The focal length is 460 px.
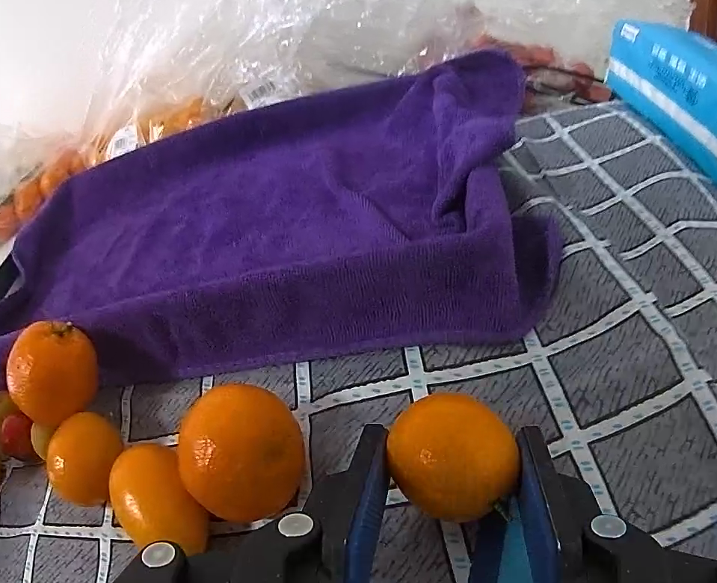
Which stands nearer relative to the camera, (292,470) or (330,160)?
(292,470)

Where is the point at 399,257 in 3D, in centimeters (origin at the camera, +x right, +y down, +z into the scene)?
(1.3, -1.1, 15.0)

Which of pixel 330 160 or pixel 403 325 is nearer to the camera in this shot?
pixel 403 325

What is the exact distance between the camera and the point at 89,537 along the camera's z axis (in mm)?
135

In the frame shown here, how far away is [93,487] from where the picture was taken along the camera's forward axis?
13.7cm

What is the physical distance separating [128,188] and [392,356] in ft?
0.943

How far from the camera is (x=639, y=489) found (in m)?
0.100

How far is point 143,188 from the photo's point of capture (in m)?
0.335

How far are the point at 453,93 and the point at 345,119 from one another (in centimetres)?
8.2

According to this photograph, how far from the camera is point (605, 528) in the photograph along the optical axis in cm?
6.6

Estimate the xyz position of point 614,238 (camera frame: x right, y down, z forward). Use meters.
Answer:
(0.108, -0.024, 0.176)

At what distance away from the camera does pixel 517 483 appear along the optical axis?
0.099 metres

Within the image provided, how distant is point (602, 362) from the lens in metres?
0.132

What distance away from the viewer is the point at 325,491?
88 mm

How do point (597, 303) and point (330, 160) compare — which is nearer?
point (597, 303)

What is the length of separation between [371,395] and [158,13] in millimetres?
418

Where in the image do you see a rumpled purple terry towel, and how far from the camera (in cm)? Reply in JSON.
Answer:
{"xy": [294, 232], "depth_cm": 23.3}
